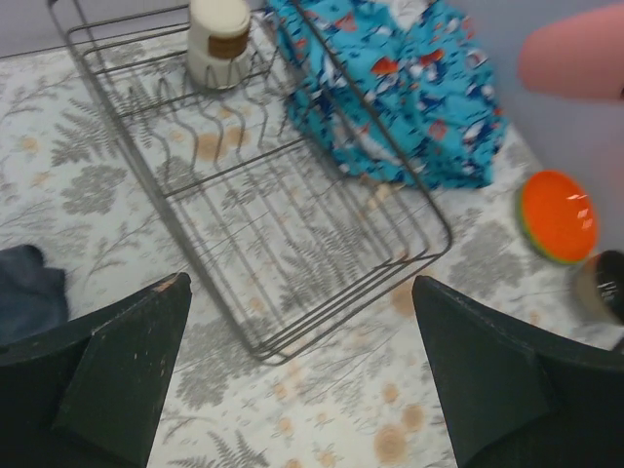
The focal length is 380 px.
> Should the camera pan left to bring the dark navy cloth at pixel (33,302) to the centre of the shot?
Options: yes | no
yes
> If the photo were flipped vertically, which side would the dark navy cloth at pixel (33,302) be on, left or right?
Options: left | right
left
